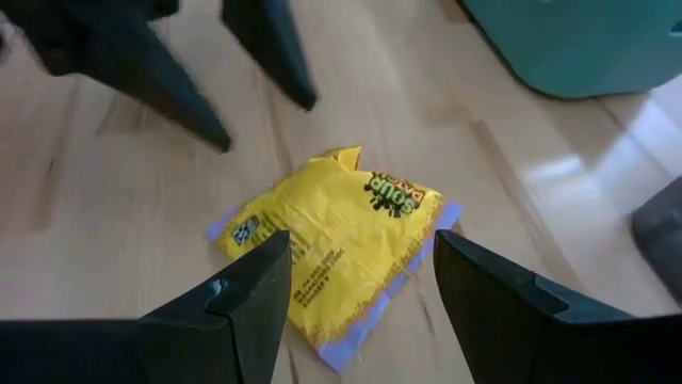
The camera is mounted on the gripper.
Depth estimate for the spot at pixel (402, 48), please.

23.4 cm

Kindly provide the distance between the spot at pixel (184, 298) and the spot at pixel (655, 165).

25.7 cm

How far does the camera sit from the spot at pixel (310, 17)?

24.1 cm

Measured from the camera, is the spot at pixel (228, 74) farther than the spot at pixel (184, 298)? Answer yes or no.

Yes

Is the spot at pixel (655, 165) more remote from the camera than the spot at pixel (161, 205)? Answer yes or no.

Yes

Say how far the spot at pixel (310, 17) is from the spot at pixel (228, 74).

8.0 cm

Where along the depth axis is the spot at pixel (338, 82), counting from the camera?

20.8 cm

